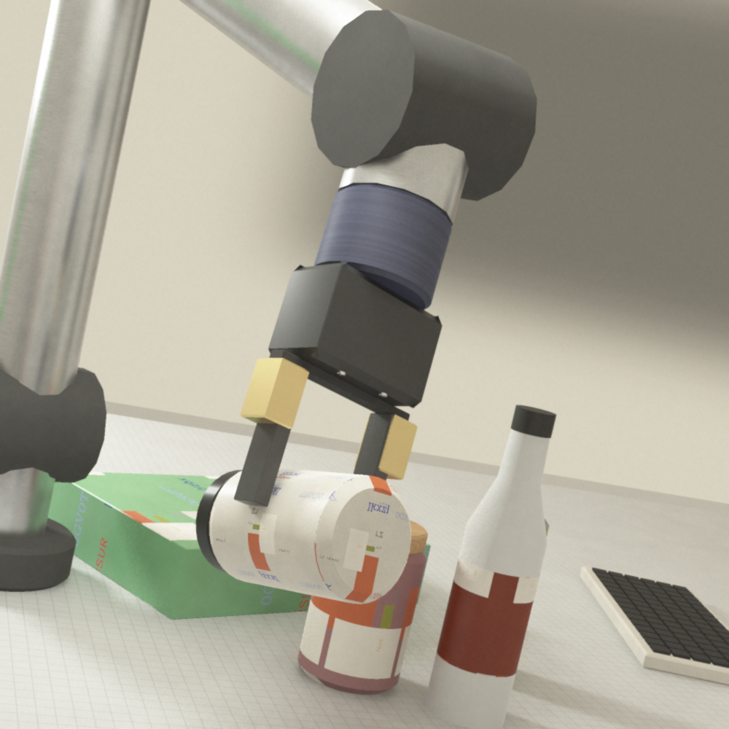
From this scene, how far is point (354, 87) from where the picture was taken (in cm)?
73.5

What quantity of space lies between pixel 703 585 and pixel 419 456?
4273 millimetres

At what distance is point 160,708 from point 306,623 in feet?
0.507

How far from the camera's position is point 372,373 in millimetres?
703

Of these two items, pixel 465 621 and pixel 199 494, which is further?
pixel 199 494

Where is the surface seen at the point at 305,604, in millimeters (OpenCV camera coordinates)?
(-51, 208, 1065)

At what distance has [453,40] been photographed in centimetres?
73.7

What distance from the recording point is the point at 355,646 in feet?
2.919

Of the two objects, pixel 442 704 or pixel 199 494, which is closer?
pixel 442 704

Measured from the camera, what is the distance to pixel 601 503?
195.8cm

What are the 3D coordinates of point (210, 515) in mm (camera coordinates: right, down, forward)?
(-89, 87, 711)

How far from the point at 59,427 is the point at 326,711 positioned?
0.304 meters

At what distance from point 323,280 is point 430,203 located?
0.080 metres

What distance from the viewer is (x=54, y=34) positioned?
93.4cm

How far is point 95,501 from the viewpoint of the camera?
1063mm

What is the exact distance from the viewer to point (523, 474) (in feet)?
2.886

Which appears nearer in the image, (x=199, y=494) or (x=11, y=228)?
(x=11, y=228)
